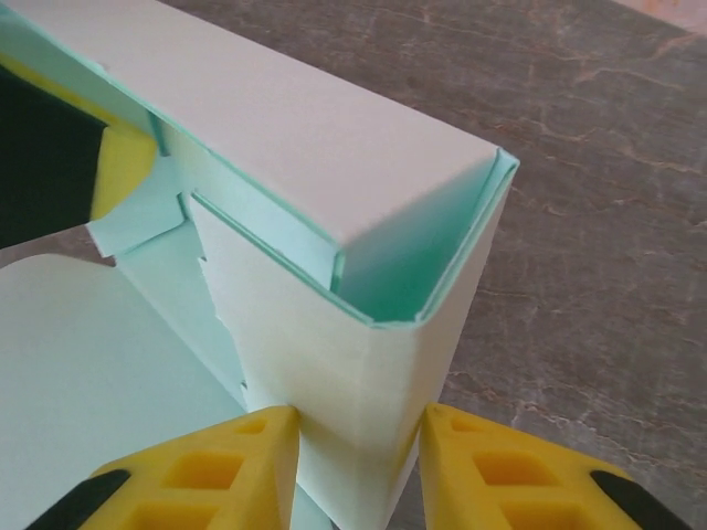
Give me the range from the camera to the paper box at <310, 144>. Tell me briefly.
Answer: It's about 67 mm away.
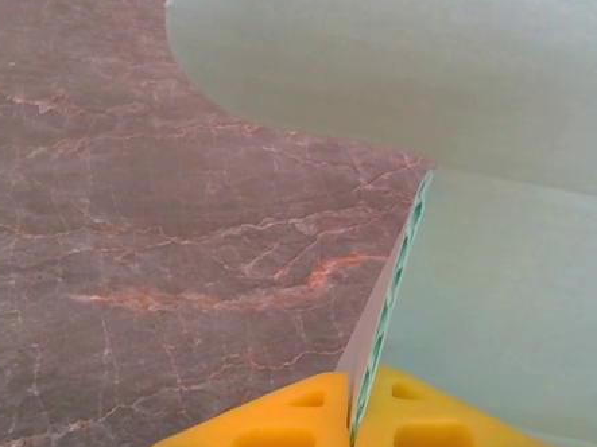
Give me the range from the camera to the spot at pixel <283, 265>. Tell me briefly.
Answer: It's about 236 mm away.
